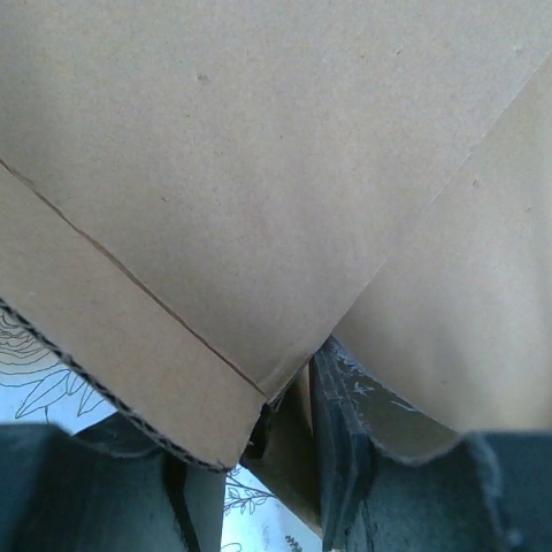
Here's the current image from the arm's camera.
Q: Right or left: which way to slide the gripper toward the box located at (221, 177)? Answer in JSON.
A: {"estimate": "left"}
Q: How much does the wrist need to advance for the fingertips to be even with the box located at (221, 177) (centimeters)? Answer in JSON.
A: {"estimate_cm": 1.2}
